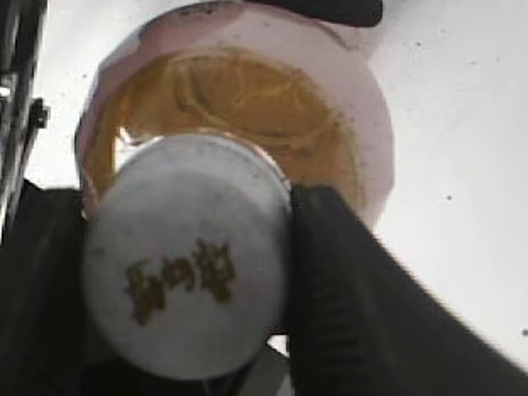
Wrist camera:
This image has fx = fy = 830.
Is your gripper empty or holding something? Holding something
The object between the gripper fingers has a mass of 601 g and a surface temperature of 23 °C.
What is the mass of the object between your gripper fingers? The object between my gripper fingers has a mass of 601 g.
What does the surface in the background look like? It is a plain white surface with a few small dark specks.
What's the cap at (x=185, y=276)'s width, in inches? 1.0
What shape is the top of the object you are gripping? Its top is round.
